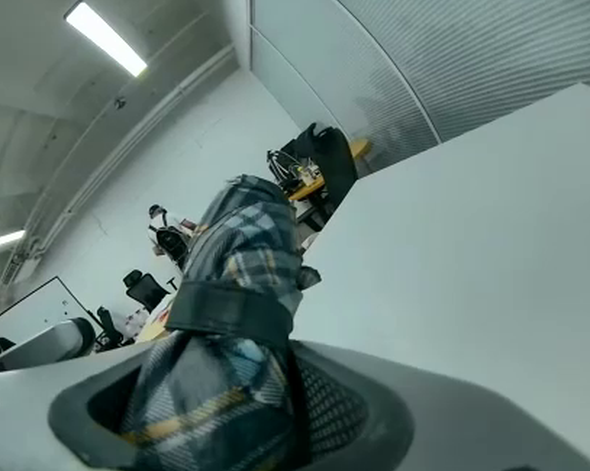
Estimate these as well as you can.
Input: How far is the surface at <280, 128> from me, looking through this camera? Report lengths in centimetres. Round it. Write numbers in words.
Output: three hundred sixteen centimetres
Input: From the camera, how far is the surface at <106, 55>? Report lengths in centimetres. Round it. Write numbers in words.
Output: one hundred sixty-five centimetres
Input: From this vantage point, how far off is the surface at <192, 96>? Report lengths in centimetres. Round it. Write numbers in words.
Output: two hundred eighty-four centimetres
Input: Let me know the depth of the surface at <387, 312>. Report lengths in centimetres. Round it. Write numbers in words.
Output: forty-one centimetres
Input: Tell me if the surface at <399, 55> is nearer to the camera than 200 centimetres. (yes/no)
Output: yes
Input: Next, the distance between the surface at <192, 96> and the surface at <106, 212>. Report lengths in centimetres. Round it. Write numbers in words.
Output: two hundred fifty-three centimetres
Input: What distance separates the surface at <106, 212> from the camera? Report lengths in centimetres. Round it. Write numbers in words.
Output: two hundred eighty-nine centimetres
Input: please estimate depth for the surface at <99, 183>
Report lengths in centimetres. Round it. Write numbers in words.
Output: two hundred fifty centimetres
